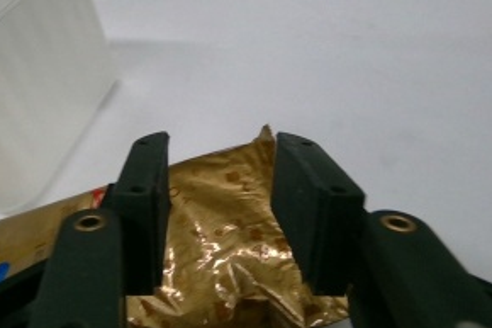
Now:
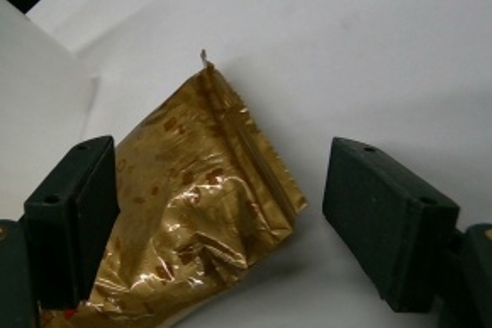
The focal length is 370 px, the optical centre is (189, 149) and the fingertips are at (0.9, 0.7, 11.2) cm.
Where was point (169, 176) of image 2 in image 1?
[235, 225]
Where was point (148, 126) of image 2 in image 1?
[205, 167]
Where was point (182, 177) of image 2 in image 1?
[249, 232]
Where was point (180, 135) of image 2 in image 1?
[244, 191]
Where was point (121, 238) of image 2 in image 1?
[173, 261]
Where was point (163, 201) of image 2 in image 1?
[229, 246]
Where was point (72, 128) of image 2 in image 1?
[80, 117]
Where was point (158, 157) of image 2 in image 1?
[220, 202]
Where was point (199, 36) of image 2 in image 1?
[244, 101]
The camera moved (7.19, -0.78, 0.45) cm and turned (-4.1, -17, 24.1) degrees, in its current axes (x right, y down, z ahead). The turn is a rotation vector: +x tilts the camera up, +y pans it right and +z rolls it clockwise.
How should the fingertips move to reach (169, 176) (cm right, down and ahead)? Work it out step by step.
In image 1: (235, 225)
Lens distortion: small
With the camera's turn undone = (235, 225) rotated by (4.1, 17, -24.1) degrees = (375, 153)
Parallax in x = 375 - 169 = 206 px
Pixels from centre = 375 - 189 = 186 px
Depth = (focal length * move right - pixels from centre * move ahead) / parallax = (370 * 7.19 - 186 * 0.45) / 206 = (2660.3 - 83.7) / 206 = 2576.6 / 206 = 12.5 cm
Right of the camera = (x - centre x) * depth / focal length = (169 - 189) * 12.5 / 370 = -0.7 cm
Down from the camera = (y - centre y) * depth / focal length = (176 - 149) * 12.5 / 370 = 0.9 cm
From the fingertips = (right, down, depth) - fingertips = (-0.7, 0.9, 12.5) - (0.9, 0.7, 11.2) = (-1.6, 0.2, 1.3) cm
Between the fingers? maybe
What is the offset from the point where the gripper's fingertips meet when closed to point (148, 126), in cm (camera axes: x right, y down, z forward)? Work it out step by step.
In image 1: (205, 167)
Lens distortion: small
With the camera's turn undone = (205, 167) rotated by (4.1, 17, -24.1) degrees = (317, 109)
Parallax in x = 317 - 148 = 169 px
Pixels from centre = 317 - 189 = 128 px
Depth = (focal length * move right - pixels from centre * move ahead) / parallax = (370 * 7.19 - 128 * 0.45) / 169 = (2660.3 - 57.6) / 169 = 2602.7 / 169 = 15.4 cm
Right of the camera = (x - centre x) * depth / focal length = (148 - 189) * 15.4 / 370 = -1.7 cm
Down from the camera = (y - centre y) * depth / focal length = (126 - 149) * 15.4 / 370 = -1.0 cm
From the fingertips = (right, down, depth) - fingertips = (-1.7, -1.0, 15.4) - (0.9, 0.7, 11.2) = (-2.6, -1.7, 4.2) cm
Between the fingers? no
